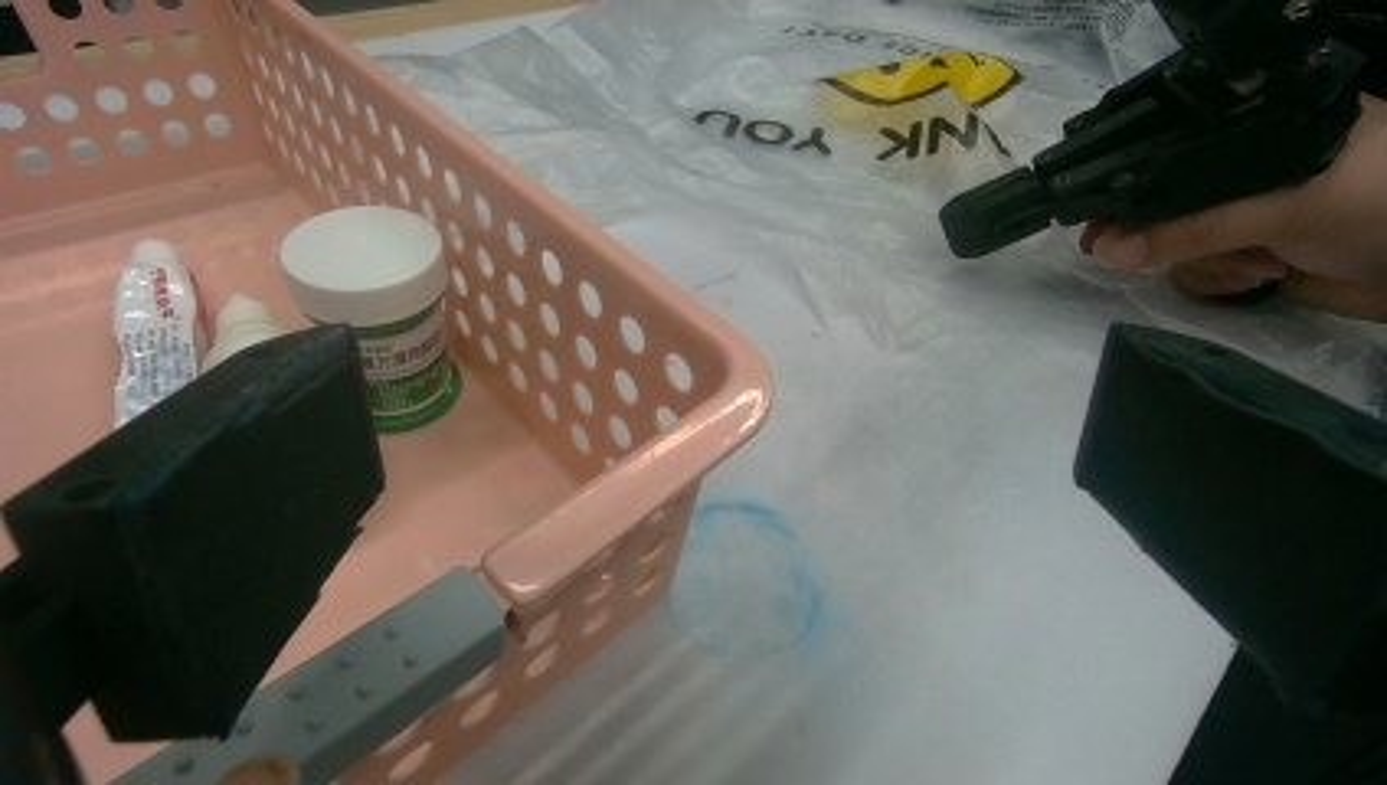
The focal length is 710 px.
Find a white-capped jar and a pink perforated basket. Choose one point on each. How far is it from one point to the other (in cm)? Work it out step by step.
White-capped jar: pixel (364, 253), depth ≈ 18.6 cm
Pink perforated basket: pixel (204, 122), depth ≈ 28.2 cm
Difference in the image plane ≈ 13.1 cm
Depth difference = 28.2 - 18.6 = 9.6 cm
Straight-line distance = sqrt(difference in the image plane^2 + depth difference^2) = sqrt(13.1^2 + 9.6^2) = 16.2 cm
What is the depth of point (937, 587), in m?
0.198
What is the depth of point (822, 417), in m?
0.238
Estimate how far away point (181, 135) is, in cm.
27.9
